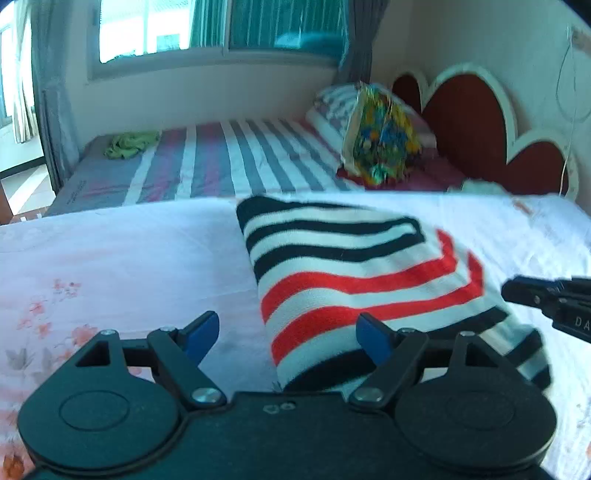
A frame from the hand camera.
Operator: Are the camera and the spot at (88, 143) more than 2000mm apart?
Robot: no
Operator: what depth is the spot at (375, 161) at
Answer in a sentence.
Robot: The distance between the camera and the spot at (375, 161) comes out to 1145mm.
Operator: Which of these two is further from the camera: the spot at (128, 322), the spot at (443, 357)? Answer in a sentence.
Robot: From the camera's viewpoint, the farther of the spot at (128, 322) and the spot at (443, 357) is the spot at (128, 322).
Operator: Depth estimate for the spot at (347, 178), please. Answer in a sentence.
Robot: The spot at (347, 178) is at a depth of 1016mm.
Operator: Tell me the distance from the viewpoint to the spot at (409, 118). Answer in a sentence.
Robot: The scene depth at the spot at (409, 118) is 1121mm.
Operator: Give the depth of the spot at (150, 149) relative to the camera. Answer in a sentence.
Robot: Looking through the camera, the spot at (150, 149) is about 1078mm away.
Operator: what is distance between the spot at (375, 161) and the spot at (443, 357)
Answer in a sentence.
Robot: The distance from the spot at (375, 161) to the spot at (443, 357) is 1194mm.
